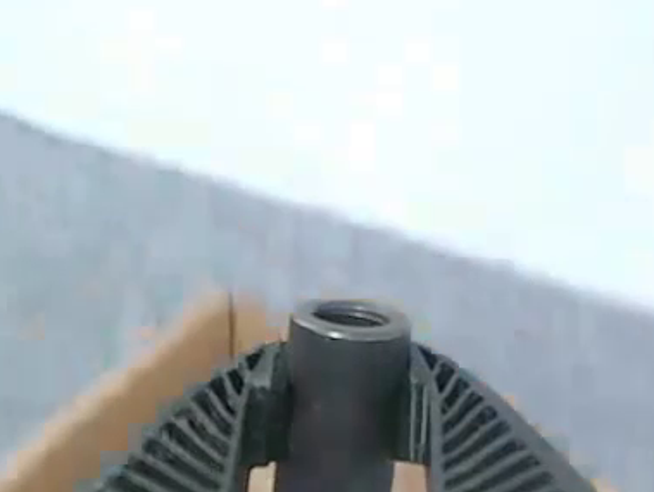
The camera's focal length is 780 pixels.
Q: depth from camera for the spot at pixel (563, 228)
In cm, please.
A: The camera is 38 centimetres from the spot at pixel (563, 228).
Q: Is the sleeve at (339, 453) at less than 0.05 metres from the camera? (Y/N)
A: N.
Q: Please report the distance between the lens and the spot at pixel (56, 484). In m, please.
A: The spot at pixel (56, 484) sits about 0.23 metres away.
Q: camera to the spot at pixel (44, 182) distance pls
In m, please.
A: Around 0.39 metres.
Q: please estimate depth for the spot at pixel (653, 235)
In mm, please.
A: Maybe 372 millimetres.
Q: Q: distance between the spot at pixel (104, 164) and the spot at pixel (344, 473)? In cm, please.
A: About 32 centimetres apart.
